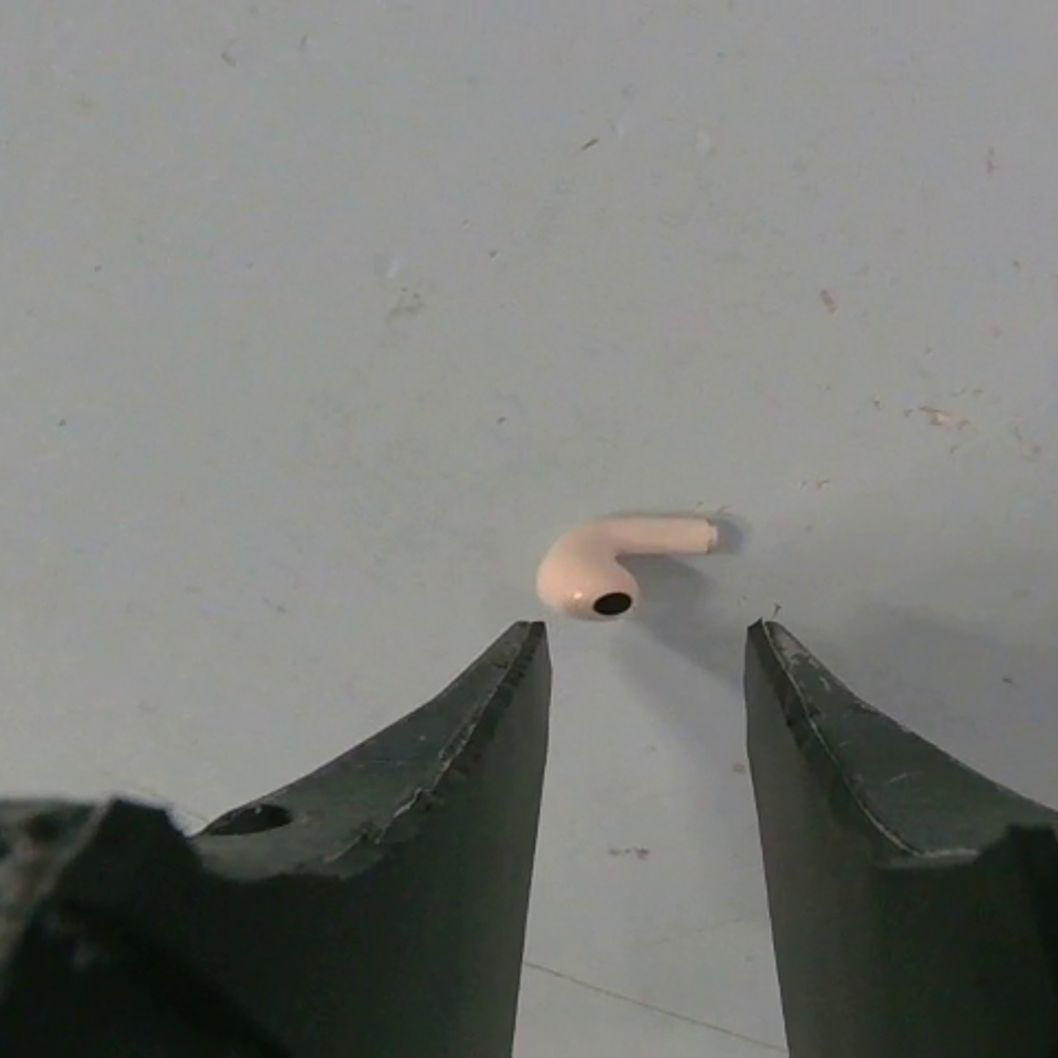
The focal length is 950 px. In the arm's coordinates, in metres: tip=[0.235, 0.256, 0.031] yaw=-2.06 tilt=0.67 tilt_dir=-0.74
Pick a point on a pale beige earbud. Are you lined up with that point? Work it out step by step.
Pale beige earbud: at (585, 585)
Where the gripper would land if lowered straight down: (627, 607)
Offset right in the image: about -0.007 m
Offset up in the image: about 0.004 m
Image right, in the arm's axes = (cos(yaw), sin(yaw)) = (cos(-2.06), sin(-2.06)) = (-0.470, -0.883)
Image up, in the arm's axes = (-sin(yaw), cos(yaw)) = (0.883, -0.470)
Move = offset right * image right + offset up * image up = -0.007 * (-0.470, -0.883) + 0.004 * (0.883, -0.470) = (0.007, 0.004) m
Target = tip + move = (0.235, 0.256) + (0.007, 0.004) = (0.242, 0.260) m
Distance to move = sqrt(0.007^2 + 0.004^2) = 0.008 m
Lined up (within 0.02 m)? 0.008 < 0.02, so yes
